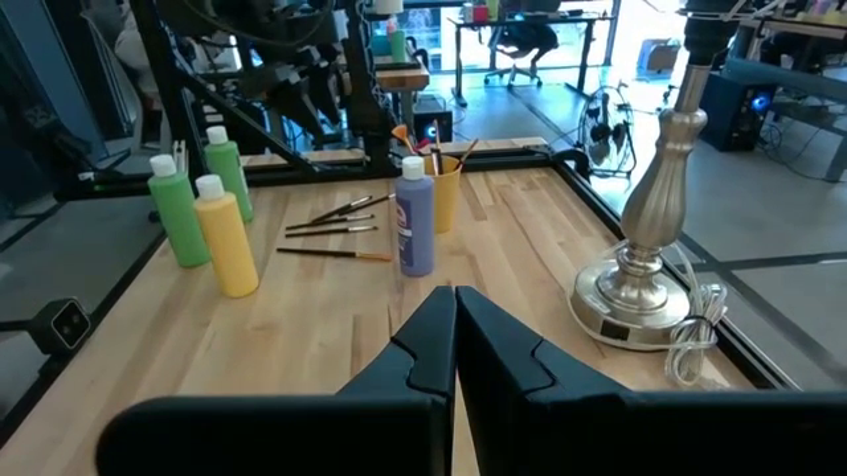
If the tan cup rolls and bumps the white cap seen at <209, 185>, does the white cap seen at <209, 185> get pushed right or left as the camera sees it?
left
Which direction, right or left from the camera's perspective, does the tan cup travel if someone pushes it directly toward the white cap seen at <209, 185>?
left
